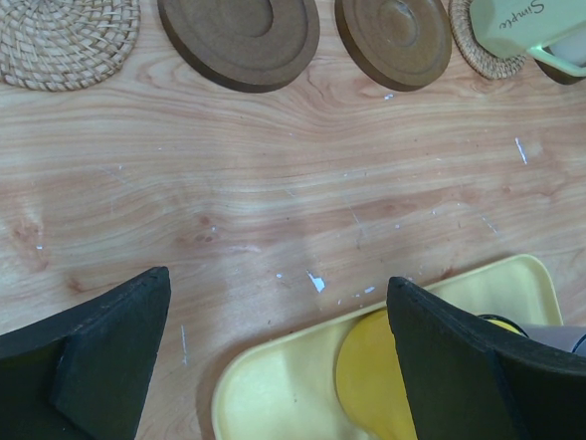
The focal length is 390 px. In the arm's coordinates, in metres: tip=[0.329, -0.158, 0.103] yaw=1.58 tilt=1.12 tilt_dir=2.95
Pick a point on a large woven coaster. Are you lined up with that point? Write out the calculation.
Large woven coaster: pixel (48, 40)
Where the gripper would land if lowered straight down: (218, 290)
Error right in the image ≈ -0.105 m
Error up in the image ≈ 0.128 m
Image right, in the arm's axes = (cos(yaw), sin(yaw)) = (cos(1.58), sin(1.58)) = (-0.009, 1.000)
Image up, in the arm's axes = (-sin(yaw), cos(yaw)) = (-1.000, -0.009)
Move = error right × image right + error up × image up = -0.105 × (-0.009, 1.000) + 0.128 × (-1.000, -0.009) = (-0.127, -0.106) m
New position = tip + move = (0.329, -0.158) + (-0.127, -0.106) = (0.202, -0.264) m
Distance to move = √((-0.127)² + (-0.106)²) = 0.165 m
Lined up (within 0.02 m)? 0.165 ≥ 0.02, so no
